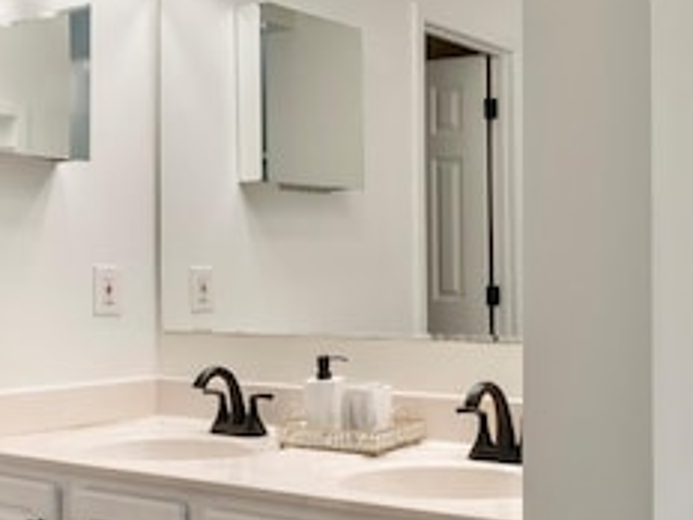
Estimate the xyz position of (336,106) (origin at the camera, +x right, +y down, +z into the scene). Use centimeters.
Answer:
(-1, -37, 251)

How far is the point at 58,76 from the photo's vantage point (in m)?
2.66

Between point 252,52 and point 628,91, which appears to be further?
point 252,52

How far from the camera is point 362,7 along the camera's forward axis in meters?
2.46

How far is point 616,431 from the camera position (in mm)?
1151

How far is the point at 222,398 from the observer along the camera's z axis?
2.59m

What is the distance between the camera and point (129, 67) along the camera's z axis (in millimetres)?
2869

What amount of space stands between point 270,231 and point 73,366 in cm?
59

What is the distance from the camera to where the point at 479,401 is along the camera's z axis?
2033 mm

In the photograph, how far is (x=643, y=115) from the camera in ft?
3.70

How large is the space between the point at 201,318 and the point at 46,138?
587 millimetres

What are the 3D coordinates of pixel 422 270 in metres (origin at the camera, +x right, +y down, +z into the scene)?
(0.18, 0.02, 2.30)

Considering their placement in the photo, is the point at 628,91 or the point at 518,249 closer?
the point at 628,91

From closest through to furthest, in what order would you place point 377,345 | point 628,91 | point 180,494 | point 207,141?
point 628,91 < point 180,494 < point 377,345 < point 207,141

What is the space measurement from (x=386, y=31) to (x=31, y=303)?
108cm

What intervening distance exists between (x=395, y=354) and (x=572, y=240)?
121 centimetres

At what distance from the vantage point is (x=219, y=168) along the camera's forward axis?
2.81m

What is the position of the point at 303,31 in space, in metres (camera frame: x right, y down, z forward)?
(-0.10, -0.57, 2.61)

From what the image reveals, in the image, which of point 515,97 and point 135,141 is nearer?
point 515,97

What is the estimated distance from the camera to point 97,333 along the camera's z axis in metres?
2.78

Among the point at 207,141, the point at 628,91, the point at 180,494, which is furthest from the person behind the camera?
the point at 207,141

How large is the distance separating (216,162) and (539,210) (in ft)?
5.60

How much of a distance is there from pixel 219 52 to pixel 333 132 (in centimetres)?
48
